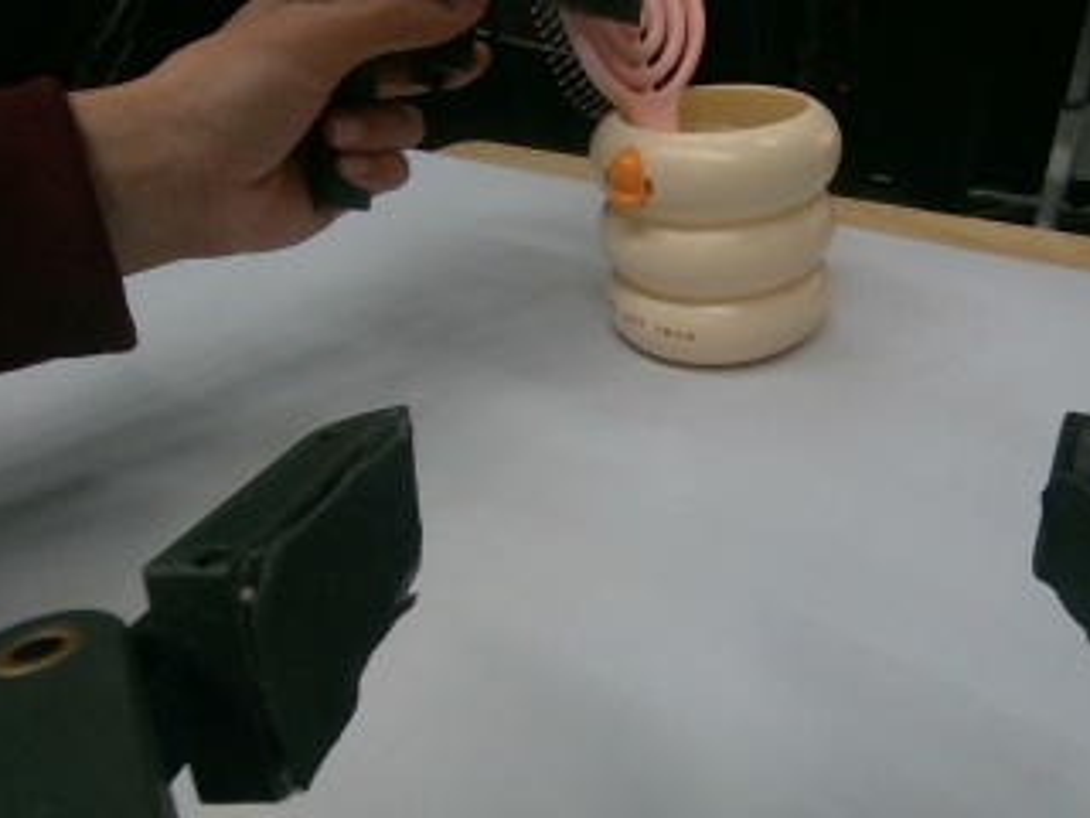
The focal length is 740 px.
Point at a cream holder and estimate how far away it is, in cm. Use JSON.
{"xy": [717, 226], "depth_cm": 28.7}
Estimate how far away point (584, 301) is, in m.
0.386
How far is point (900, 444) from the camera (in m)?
0.274
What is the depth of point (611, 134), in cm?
29.6
